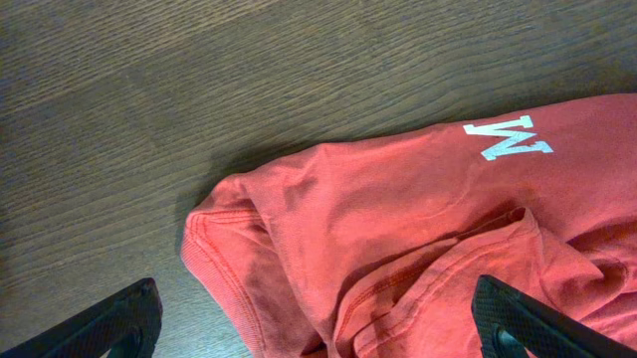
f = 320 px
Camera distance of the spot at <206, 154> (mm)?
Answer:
Close to 208 mm.
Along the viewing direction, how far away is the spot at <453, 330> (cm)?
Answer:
The depth is 21.0 cm.
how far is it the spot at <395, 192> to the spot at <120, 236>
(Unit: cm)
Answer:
18.6 cm or so.
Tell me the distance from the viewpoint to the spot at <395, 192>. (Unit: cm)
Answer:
Roughly 20.4 cm.
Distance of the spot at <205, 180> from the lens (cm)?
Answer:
21.1 cm, roughly.
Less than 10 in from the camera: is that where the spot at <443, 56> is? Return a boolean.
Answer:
True
